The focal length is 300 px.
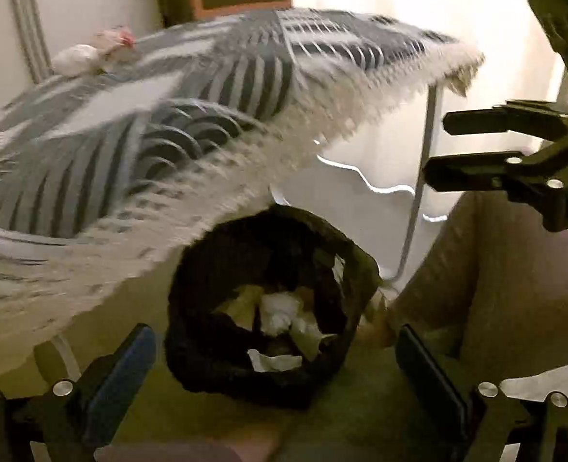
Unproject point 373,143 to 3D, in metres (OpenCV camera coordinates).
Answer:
(0.377, -0.370, 1.180)

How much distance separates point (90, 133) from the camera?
126 mm

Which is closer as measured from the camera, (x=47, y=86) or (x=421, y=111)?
(x=47, y=86)

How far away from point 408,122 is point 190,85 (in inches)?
42.31

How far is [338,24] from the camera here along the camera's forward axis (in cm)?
35.7

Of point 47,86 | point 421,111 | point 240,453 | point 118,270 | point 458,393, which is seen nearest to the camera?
point 458,393

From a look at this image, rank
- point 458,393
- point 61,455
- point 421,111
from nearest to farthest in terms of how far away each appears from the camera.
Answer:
point 61,455, point 458,393, point 421,111

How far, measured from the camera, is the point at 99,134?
12.1 cm

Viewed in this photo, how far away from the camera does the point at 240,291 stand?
0.477 metres

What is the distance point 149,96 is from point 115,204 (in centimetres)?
8.4

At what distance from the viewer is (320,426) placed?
26.8cm

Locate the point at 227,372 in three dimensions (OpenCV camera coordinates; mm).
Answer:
(-61, 154, 295)

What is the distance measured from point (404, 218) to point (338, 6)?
0.844 meters

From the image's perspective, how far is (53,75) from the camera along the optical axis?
0.392m

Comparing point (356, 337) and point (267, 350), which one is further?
point (267, 350)

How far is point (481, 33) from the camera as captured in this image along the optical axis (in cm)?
55.7

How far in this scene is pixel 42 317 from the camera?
0.095 m

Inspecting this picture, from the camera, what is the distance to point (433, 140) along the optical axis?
1.762ft

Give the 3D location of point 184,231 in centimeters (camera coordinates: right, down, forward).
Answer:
(-4.9, 0.0, 14.0)

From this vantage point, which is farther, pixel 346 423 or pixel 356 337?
pixel 356 337

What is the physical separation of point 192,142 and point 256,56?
120mm

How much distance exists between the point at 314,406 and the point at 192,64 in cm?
36.2

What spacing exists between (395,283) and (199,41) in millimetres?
836
